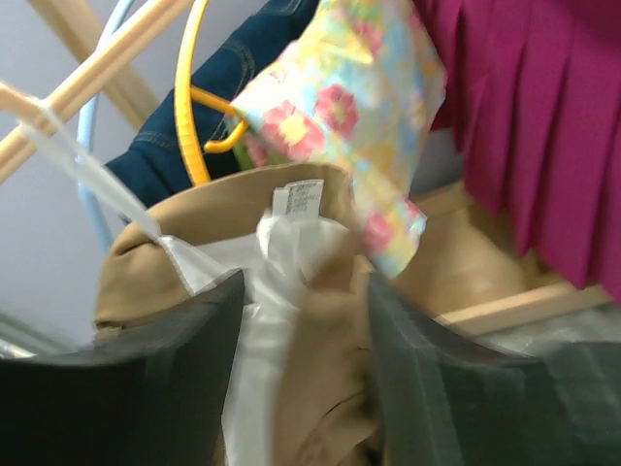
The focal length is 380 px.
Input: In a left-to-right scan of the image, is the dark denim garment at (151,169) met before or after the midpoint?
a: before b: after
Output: a
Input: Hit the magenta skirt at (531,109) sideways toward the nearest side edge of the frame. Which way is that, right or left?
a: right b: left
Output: a
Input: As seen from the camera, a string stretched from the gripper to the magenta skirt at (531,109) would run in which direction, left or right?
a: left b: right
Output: b
